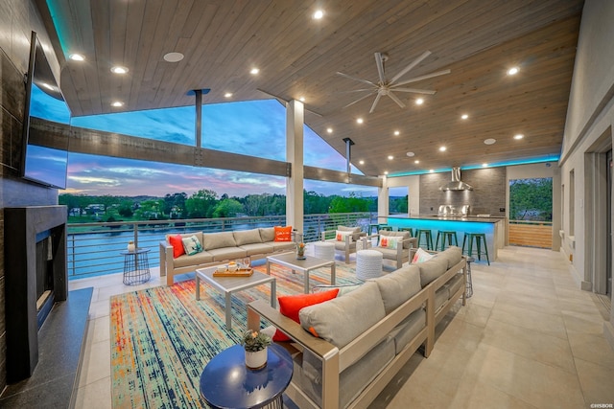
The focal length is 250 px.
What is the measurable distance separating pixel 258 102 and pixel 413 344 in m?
12.6

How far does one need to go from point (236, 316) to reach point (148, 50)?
3423 millimetres

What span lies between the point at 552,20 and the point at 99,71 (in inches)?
251

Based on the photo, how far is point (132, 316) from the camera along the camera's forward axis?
292cm

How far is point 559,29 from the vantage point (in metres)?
3.74

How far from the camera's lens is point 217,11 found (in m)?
2.70

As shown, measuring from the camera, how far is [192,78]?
4.10 meters

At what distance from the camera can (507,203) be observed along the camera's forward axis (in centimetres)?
813

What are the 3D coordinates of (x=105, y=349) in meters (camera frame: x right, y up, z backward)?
(-1.89, -1.35, -2.32)

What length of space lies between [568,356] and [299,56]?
4.91 m

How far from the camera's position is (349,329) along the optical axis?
1.42 meters

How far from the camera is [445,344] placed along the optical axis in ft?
7.93

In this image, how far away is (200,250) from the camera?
4.48 m

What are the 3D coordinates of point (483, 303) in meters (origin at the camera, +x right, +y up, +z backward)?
(2.41, -1.35, -3.39)

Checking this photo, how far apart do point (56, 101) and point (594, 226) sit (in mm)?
6709

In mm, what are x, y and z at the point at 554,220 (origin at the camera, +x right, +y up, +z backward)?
(7240, -476, -7234)

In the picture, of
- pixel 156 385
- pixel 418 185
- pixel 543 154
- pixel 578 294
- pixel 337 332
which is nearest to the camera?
pixel 337 332

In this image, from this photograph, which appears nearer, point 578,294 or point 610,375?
point 610,375

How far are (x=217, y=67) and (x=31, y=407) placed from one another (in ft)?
13.7

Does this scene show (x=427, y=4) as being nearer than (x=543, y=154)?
Yes

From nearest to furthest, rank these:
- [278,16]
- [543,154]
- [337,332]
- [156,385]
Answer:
[337,332] → [156,385] → [278,16] → [543,154]

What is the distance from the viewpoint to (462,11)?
3.21 metres

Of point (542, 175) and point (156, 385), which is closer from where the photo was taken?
point (156, 385)
